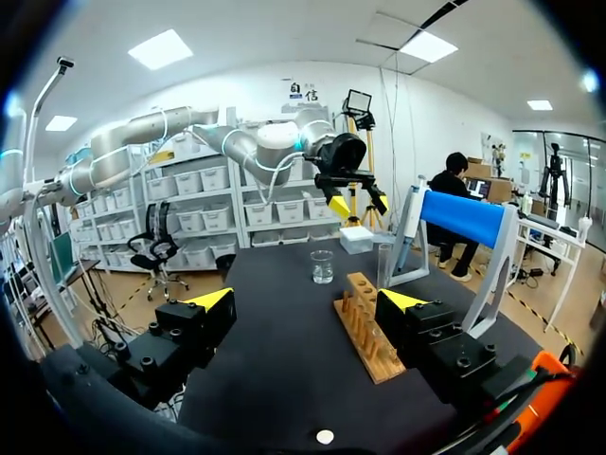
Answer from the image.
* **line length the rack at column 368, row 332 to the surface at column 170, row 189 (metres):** 2.3
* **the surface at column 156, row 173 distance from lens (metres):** 2.1
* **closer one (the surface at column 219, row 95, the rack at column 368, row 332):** rack at column 368, row 332
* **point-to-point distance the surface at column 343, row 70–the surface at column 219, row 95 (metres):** 1.7
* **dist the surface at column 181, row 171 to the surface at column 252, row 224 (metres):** 1.2
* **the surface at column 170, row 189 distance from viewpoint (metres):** 1.8
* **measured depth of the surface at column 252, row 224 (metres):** 2.0
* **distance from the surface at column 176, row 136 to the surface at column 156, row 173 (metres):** 0.8
